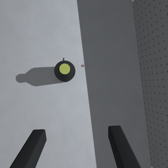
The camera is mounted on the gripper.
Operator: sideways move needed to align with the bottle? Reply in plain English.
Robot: It comes to 0.05 m left.
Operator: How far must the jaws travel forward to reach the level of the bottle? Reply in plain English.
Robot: It's 0.25 m.
